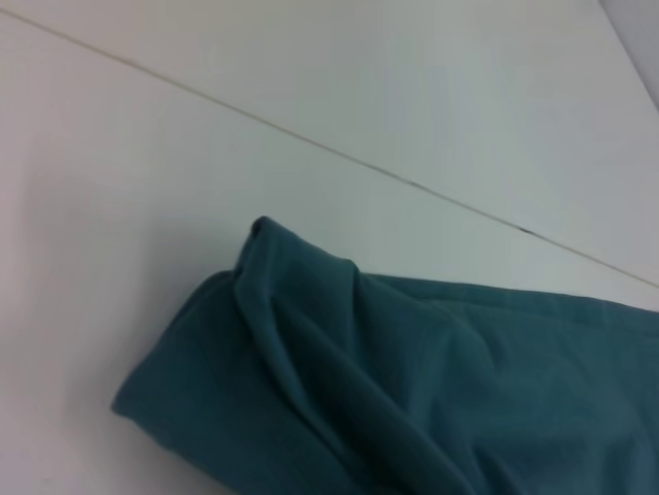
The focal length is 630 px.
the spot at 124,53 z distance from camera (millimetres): 277
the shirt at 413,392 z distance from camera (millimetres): 275
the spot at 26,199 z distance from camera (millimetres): 212
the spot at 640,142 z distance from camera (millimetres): 749
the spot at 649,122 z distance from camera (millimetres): 827
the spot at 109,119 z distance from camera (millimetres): 252
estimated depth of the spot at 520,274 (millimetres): 402
